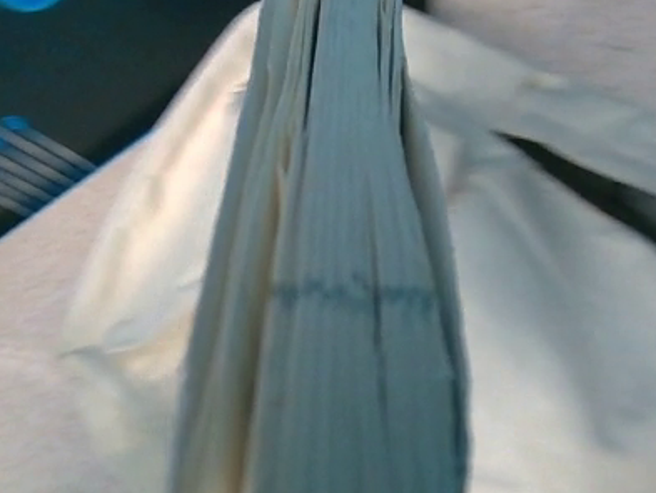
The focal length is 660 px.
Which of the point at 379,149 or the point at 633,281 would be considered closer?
the point at 379,149

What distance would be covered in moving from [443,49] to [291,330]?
0.384 meters

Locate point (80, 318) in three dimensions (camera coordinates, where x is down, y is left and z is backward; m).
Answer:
(0.052, 0.178, -0.468)

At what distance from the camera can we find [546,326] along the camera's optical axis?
0.292m

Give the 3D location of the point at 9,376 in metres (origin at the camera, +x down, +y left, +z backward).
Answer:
(0.129, 0.316, -0.639)

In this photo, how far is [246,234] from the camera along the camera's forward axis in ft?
0.216

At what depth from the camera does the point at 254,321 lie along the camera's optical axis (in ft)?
0.202

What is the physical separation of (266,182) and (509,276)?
0.261m

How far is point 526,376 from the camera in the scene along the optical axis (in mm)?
286

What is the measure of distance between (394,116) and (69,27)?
0.565 metres

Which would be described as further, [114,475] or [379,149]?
[114,475]

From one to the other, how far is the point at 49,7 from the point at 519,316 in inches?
18.05

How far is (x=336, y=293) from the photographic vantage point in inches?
2.42

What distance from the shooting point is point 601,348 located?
10.97 inches

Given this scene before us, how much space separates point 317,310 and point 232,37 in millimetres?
420

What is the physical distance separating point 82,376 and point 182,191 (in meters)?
0.150

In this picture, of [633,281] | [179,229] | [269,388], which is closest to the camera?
[269,388]

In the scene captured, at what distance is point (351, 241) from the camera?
0.210ft

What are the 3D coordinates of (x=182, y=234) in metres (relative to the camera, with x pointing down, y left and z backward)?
(-0.008, 0.099, -0.448)

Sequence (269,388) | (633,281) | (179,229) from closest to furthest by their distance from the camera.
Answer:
(269,388)
(633,281)
(179,229)

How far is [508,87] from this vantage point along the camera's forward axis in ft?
1.286

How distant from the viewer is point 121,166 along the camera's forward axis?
0.659 m

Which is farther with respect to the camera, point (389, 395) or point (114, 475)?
point (114, 475)
